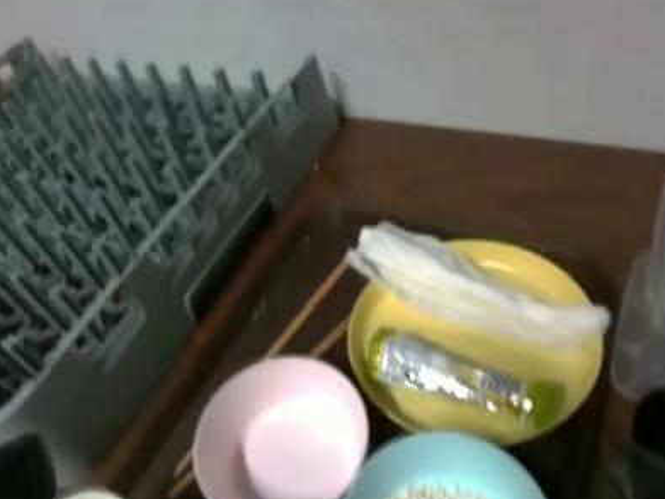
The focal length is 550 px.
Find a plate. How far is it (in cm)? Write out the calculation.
Location: (422, 412)
Opposite edges: (347, 346), (582, 402)
Span in the image = √((582 - 347)² + (402 - 346)²) = 242 px
Actual span ≈ 17.2 cm
Depth = focal length × actual span / span in the image = 550 × 17.2 / 242 = 39.1 cm
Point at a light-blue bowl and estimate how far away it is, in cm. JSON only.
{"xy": [443, 457], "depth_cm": 35.6}
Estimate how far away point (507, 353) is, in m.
0.421
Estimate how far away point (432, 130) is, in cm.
61.8
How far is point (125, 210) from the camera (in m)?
0.625
